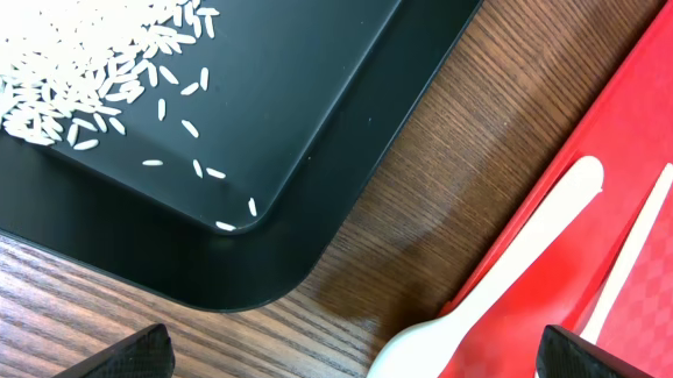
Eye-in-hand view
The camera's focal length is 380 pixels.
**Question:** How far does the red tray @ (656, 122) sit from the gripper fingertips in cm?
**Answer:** 19.5 centimeters

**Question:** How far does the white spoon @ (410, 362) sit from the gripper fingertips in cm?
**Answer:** 6.2 centimeters

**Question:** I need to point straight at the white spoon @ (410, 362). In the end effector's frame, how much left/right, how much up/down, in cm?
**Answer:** 2.1 centimeters right, 4.6 centimeters down

